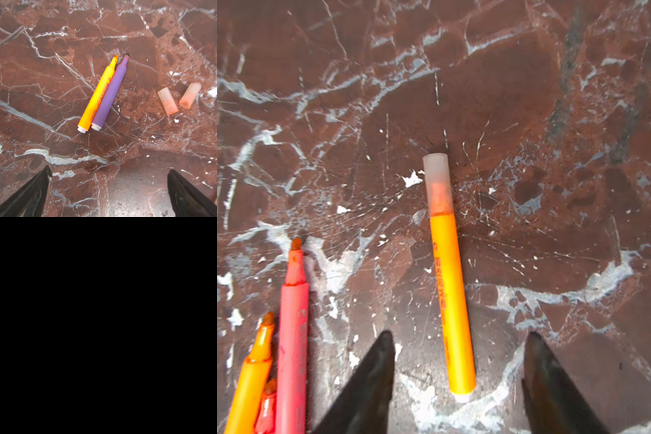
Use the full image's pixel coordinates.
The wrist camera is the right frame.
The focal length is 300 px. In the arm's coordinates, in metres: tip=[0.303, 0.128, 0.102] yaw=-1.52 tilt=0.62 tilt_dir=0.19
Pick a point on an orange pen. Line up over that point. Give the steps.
Orange pen: pixel (452, 301)
Spot straight below the gripper: (466, 286)
Error right in the image: about -0.008 m
Error up in the image: about -0.008 m
Image right, in the arm's axes = (cos(yaw), sin(yaw)) = (cos(-1.52), sin(-1.52)) = (0.051, -0.999)
Image up, in the arm's axes = (-sin(yaw), cos(yaw)) = (0.999, 0.051)
Move = error right * image right + error up * image up = -0.008 * (0.051, -0.999) + (-0.008) * (0.999, 0.051) = (-0.008, 0.008) m
New position = tip + move = (0.303, 0.128) + (-0.008, 0.008) = (0.295, 0.136) m
Length of the move = sqrt((-0.008)^2 + 0.008^2) = 0.011 m
Lined up to begin with (within 0.02 m)? 0.011 < 0.02, so yes
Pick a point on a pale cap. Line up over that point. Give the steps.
Pale cap: pixel (436, 181)
Spot straight below the gripper: (466, 286)
Error right in the image: about -0.017 m
Error up in the image: about 0.058 m
Image right, in the arm's axes = (cos(yaw), sin(yaw)) = (cos(-1.52), sin(-1.52)) = (0.051, -0.999)
Image up, in the arm's axes = (-sin(yaw), cos(yaw)) = (0.999, 0.051)
Move = error right * image right + error up * image up = -0.017 * (0.051, -0.999) + 0.058 * (0.999, 0.051) = (0.057, 0.020) m
New position = tip + move = (0.303, 0.128) + (0.057, 0.020) = (0.360, 0.148) m
Length of the move = sqrt(0.057^2 + 0.020^2) = 0.060 m
Lined up to begin with (within 0.02 m)? 0.060 >= 0.02, so no
